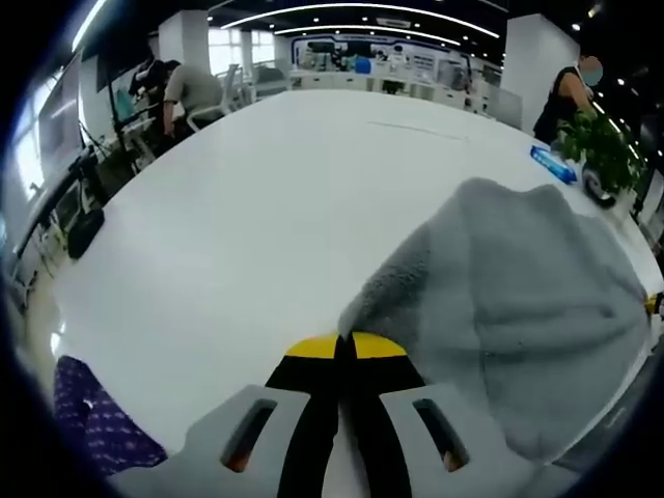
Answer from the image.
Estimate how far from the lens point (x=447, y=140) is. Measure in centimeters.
40.2 cm
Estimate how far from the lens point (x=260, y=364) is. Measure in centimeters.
11.1 cm
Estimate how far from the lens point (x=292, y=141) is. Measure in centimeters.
35.5 cm
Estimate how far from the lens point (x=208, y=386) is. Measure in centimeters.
9.6 cm
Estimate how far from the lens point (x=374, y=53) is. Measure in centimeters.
375.9 cm
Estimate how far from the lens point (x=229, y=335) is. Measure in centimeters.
12.3 cm
